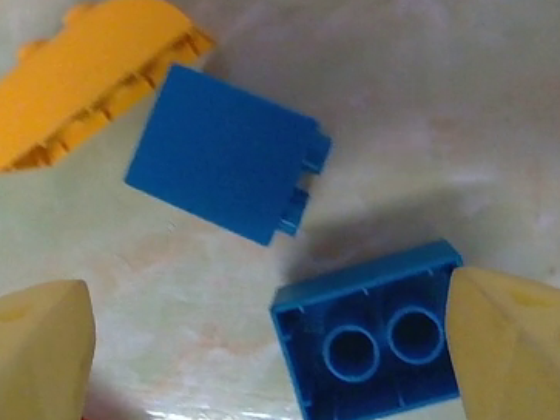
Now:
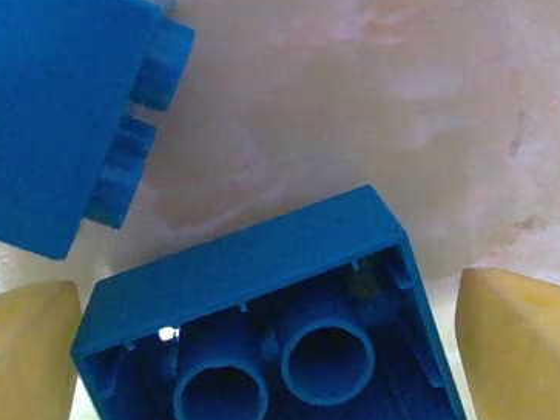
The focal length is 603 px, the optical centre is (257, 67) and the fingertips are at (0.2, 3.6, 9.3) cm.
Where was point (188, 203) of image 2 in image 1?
[327, 245]
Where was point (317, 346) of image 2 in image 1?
[409, 327]
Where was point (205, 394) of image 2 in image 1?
[342, 350]
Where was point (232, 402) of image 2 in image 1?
[357, 354]
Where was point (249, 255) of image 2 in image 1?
[367, 268]
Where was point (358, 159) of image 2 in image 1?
[431, 222]
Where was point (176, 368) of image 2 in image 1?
[323, 330]
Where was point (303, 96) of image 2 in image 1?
[396, 181]
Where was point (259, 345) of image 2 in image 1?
[374, 320]
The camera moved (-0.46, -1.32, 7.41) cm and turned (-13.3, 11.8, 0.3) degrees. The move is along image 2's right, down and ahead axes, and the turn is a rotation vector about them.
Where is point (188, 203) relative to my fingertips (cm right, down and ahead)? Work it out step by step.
Match in image 1: (327, 245)
Lens distortion: small
With the camera's turn undone = (327, 245) rotated by (13.3, -11.8, -0.3) degrees = (202, 99)
Shift in y = 99 - 203 = -104 px
Pixels from centre = 99 - 67 = 32 px
Depth = (focal length × move down - pixels from centre × move ahead) / shift = (603 × (-1.32) - 32 × 7.41) / (-104) = (-795.96 - 237.12) / (-104) = -1033.08 / (-104) = 9.9 cm
Right of the camera = (x - centre x) × depth / focal length = (188 - 257) × 9.9 / 603 = -1.1 cm
Down from the camera = (y - centre y) × depth / focal length = (203 - 67) × 9.9 / 603 = 2.2 cm
Offset = (right, down, depth) - fingertips = (-1.1, 2.2, 9.9) - (0.2, 3.6, 9.3) = (-1.3, -1.4, 0.6) cm
Between the fingers? maybe
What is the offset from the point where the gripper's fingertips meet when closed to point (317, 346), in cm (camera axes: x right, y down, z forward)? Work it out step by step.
Match in image 1: (409, 327)
Lens distortion: small
With the camera's turn undone = (409, 327) rotated by (13.3, -11.8, -0.3) degrees = (276, 168)
Shift in y = 168 - 346 = -178 px
Pixels from centre = 168 - 67 = 101 px
Depth = (focal length × move down - pixels from centre × move ahead) / shift = (603 × (-1.32) - 101 × 7.41) / (-178) = (-795.96 - 748.41) / (-178) = -1544.37 / (-178) = 8.7 cm
Right of the camera = (x - centre x) × depth / focal length = (317 - 257) × 8.7 / 603 = 0.9 cm
Down from the camera = (y - centre y) × depth / focal length = (346 - 67) × 8.7 / 603 = 4.0 cm
Offset = (right, down, depth) - fingertips = (0.9, 4.0, 8.7) - (0.2, 3.6, 9.3) = (0.7, 0.4, -0.6) cm
Between the fingers? yes
